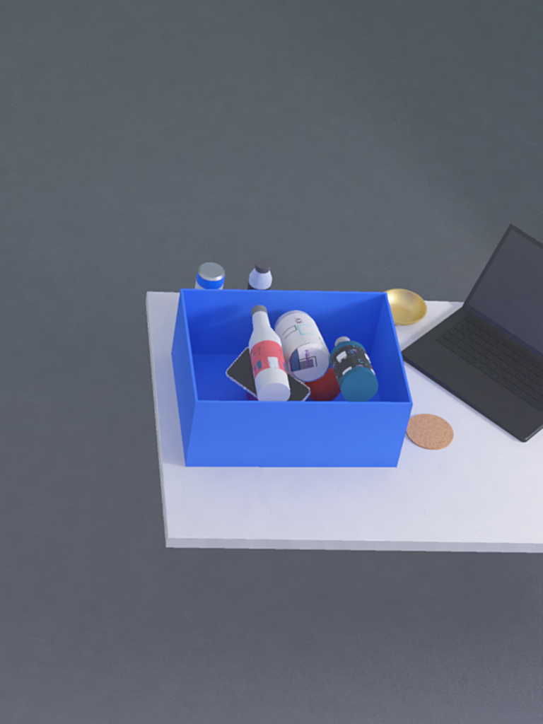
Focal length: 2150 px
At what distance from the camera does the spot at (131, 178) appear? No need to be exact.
5.7 metres
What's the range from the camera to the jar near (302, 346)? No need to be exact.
4.0 metres
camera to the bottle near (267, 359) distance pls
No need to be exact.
3.9 metres
